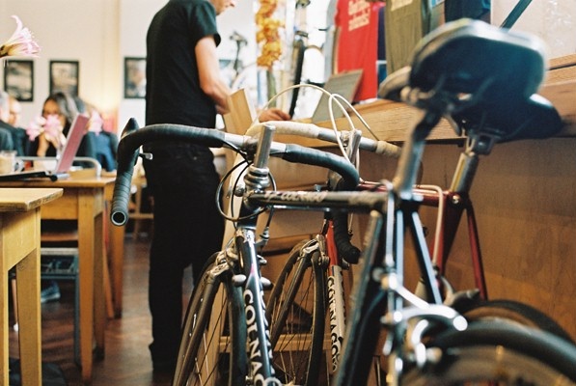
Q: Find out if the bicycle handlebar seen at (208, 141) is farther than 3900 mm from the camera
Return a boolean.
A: false
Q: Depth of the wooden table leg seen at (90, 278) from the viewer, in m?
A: 3.326 m
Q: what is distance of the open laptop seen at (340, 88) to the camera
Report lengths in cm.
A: 352.5 cm
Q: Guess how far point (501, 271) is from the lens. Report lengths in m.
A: 2.456 m
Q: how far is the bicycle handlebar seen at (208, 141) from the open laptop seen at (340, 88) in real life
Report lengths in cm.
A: 162.6 cm
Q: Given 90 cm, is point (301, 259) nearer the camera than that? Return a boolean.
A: false
